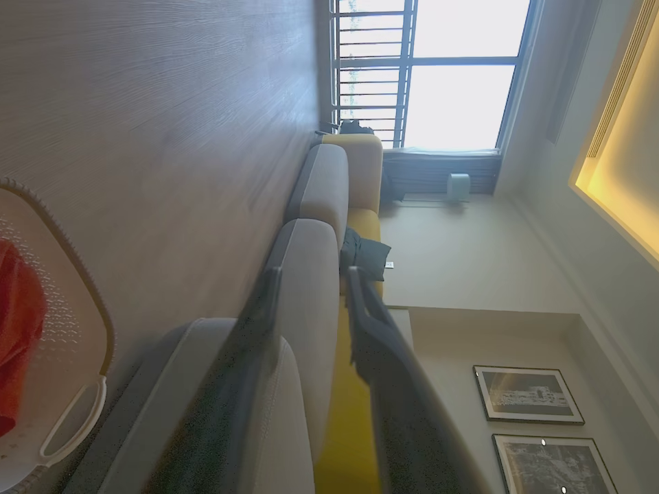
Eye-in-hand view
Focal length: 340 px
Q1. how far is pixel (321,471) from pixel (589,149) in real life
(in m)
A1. 3.57 metres

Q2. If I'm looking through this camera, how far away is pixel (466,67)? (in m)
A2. 3.59 metres

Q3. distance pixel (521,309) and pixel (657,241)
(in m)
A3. 1.29 metres

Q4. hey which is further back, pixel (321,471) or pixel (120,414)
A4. pixel (321,471)

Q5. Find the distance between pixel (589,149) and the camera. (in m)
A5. 3.15 metres

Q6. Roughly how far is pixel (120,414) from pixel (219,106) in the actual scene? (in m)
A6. 0.94 metres

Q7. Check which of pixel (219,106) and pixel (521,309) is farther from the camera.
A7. pixel (521,309)

